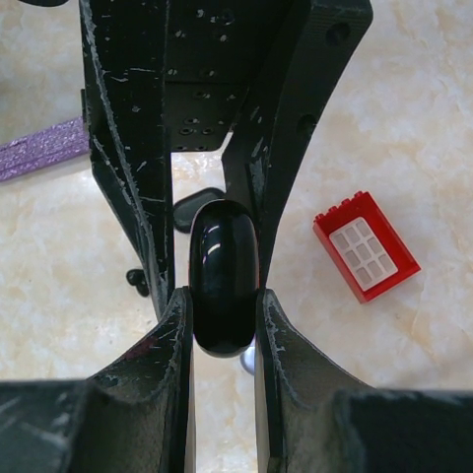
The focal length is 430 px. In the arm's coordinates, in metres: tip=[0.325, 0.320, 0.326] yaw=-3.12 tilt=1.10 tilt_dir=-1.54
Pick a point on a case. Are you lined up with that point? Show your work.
Case: pixel (221, 265)
Going straight down, the gripper lands at: (242, 327)
Gap right in the image ≈ -0.003 m
Gap up in the image ≈ 0.008 m
Image right, in the arm's axes = (cos(yaw), sin(yaw)) = (cos(-3.12), sin(-3.12)) = (-1.000, -0.022)
Image up, in the arm's axes = (-sin(yaw), cos(yaw)) = (0.022, -1.000)
Move = gap right * image right + gap up * image up = -0.003 * (-1.000, -0.022) + 0.008 * (0.022, -1.000) = (0.003, -0.008) m
Goal = tip + move = (0.325, 0.320) + (0.003, -0.008) = (0.328, 0.312) m
Distance to move = sqrt(0.003^2 + (-0.008)^2) = 0.009 m
Lined up (within 0.02 m)? 0.009 < 0.02, so yes
